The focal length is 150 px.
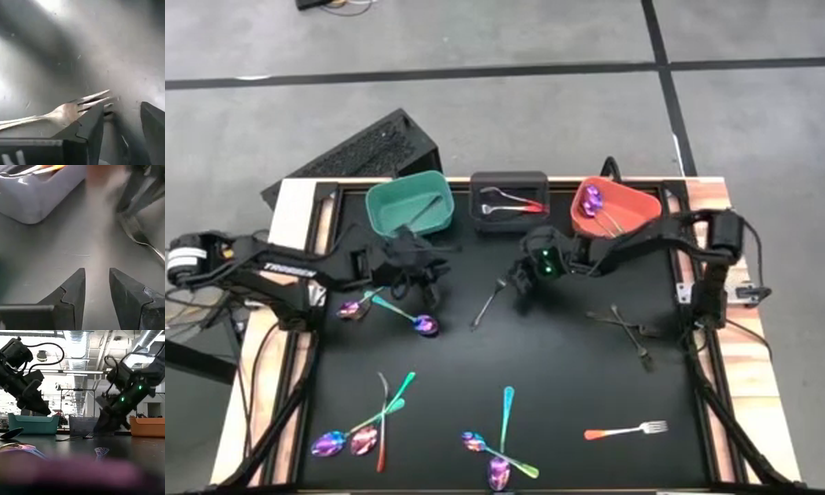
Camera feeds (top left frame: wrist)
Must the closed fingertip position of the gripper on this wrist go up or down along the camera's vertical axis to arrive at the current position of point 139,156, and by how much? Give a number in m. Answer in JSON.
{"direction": "down", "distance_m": 0.033}

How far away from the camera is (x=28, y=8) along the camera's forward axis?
0.25m

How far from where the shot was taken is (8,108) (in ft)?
0.61

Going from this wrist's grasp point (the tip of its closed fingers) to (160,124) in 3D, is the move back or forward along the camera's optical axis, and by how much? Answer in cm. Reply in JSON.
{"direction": "back", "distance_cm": 3.9}

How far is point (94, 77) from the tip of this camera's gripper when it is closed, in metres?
0.05

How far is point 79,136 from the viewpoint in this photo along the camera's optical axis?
2.41 inches

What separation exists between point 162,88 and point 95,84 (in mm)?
59

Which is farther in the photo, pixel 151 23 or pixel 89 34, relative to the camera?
pixel 89 34

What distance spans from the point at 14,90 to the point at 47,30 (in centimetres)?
8.7

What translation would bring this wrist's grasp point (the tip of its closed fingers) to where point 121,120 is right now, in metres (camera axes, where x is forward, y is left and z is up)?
(0.007, -0.001, -0.011)

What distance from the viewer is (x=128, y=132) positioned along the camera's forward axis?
107 mm

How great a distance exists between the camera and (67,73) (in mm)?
161

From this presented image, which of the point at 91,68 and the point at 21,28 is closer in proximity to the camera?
the point at 91,68

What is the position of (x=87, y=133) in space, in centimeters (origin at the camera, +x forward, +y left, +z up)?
(6.3, -0.2, -2.2)

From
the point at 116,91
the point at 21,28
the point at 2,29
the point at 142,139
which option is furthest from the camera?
the point at 2,29

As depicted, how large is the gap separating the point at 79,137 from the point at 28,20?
8.81 inches

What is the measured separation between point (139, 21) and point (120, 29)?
0.065 feet

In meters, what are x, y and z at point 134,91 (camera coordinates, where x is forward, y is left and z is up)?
(0.115, -0.043, -0.008)

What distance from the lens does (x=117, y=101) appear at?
12.0 cm

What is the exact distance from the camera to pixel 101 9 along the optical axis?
0.555 feet

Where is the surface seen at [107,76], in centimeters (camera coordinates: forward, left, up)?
(13.3, -2.4, 0.6)

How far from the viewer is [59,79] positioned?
6.39 inches

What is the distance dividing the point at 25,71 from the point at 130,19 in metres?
0.14

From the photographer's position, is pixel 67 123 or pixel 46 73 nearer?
pixel 67 123

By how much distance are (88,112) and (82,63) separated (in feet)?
0.25

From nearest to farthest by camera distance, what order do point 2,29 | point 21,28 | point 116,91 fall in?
point 116,91 < point 21,28 < point 2,29

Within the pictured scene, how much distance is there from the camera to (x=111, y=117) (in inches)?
4.65
